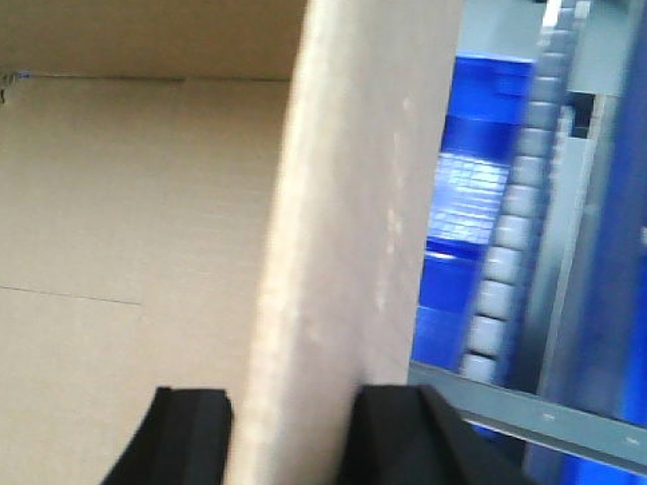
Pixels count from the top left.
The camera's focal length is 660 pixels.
(1) Quick check: how far is pixel [433, 404] from pixel [272, 146]? (Unit: millimetres)
Solution: Roughly 255 millimetres in a straight line.
(2) Depth to pixel [622, 294], please. (Unit: millimetres)
Solution: Approximately 526 millimetres.
(3) Say the depth of pixel [28, 116]. (Unit: millimetres)
Solution: 379 millimetres, roughly.
(4) Determine whether pixel [266, 458] or pixel [76, 182] is closer to the camera.
Solution: The nearer one is pixel [266, 458].
